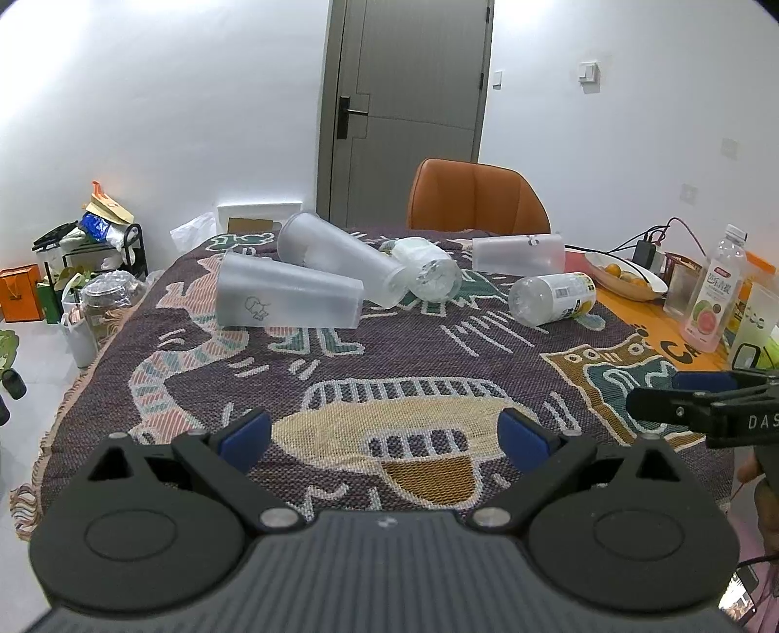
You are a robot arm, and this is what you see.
(1) If the frosted cup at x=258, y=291 were slid straight up to the top edge of the photo, would it still be in the left half?
A: yes
B: no
Solution: A: yes
(2) A robot computes the horizontal offset from the frosted cup to the labelled bottle at x=542, y=300 in image pixels, with x increasing rightward. Is that offset negative or positive?
A: negative
B: positive
Solution: B: positive
